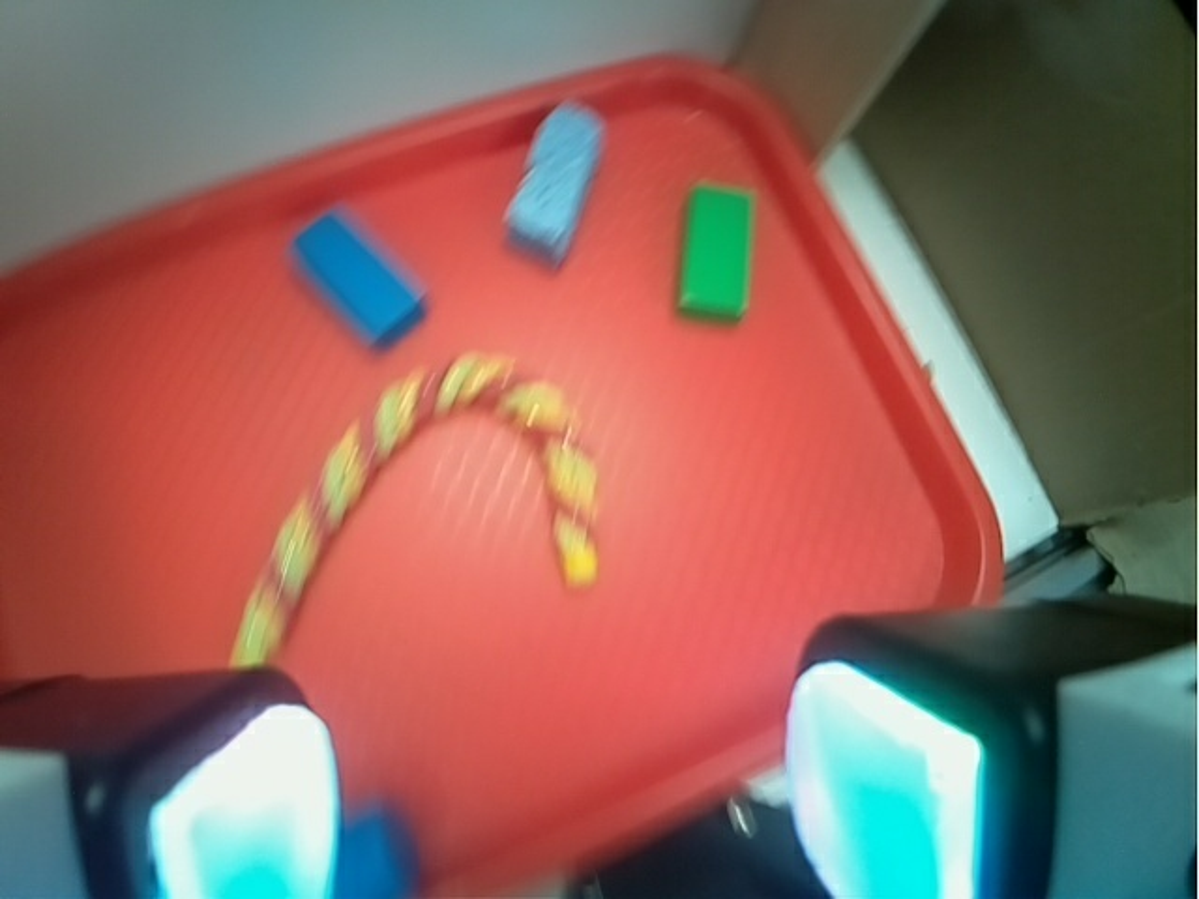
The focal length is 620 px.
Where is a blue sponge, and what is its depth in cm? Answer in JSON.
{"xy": [557, 182], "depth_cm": 26.5}
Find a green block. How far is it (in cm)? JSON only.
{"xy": [718, 250], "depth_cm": 27.0}
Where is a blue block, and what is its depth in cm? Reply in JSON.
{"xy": [356, 276], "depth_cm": 25.8}
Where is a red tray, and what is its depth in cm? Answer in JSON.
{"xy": [789, 469], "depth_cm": 26.7}
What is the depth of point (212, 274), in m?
0.265
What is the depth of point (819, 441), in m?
0.271
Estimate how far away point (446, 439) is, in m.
0.257
